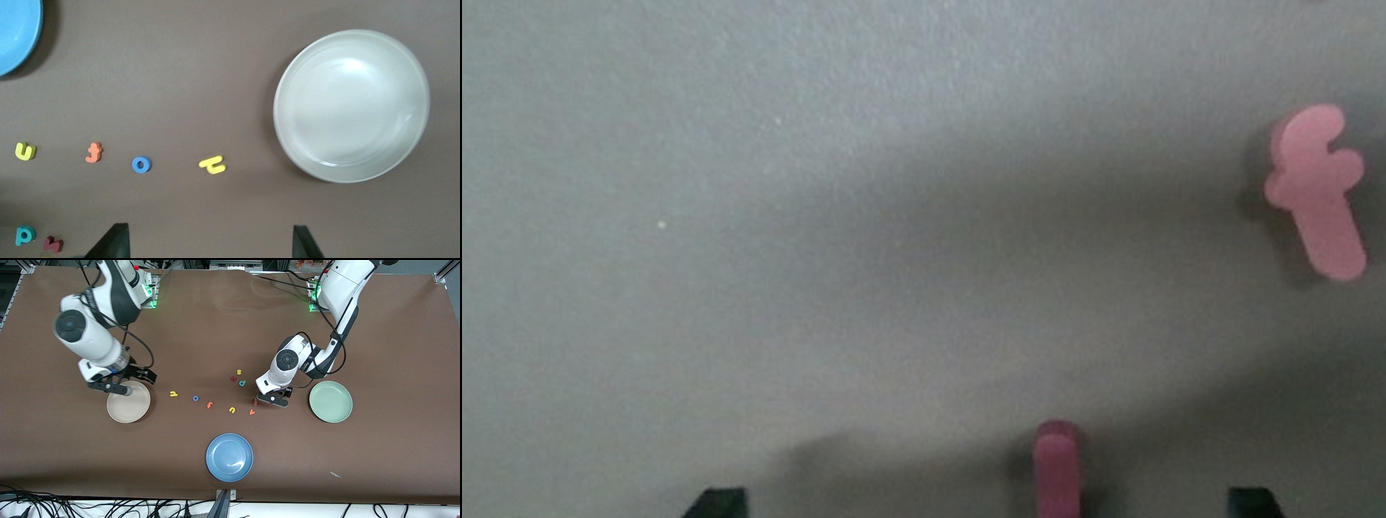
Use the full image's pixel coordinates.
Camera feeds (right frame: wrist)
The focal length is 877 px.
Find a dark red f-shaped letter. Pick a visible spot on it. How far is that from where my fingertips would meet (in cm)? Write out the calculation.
Where the fingertips would meet: pixel (989, 513), depth ≈ 16.4 cm
Dark red f-shaped letter: pixel (1315, 188), depth ≈ 16.1 cm
Ahead = object depth - fingertip depth = 16.1 - 16.4 = -0.3 cm
Right of the fingertips ≈ 6.0 cm
Down from the fingertips ≈ -6.1 cm
Straight-line distance = sqrt(ahead^2 + right^2 + down^2) = sqrt((-0.3)^2 + 6.0^2 + (-6.1)^2) = 8.6 cm
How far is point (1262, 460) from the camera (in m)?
0.17
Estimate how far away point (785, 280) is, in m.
0.17
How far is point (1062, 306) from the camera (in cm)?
17.1
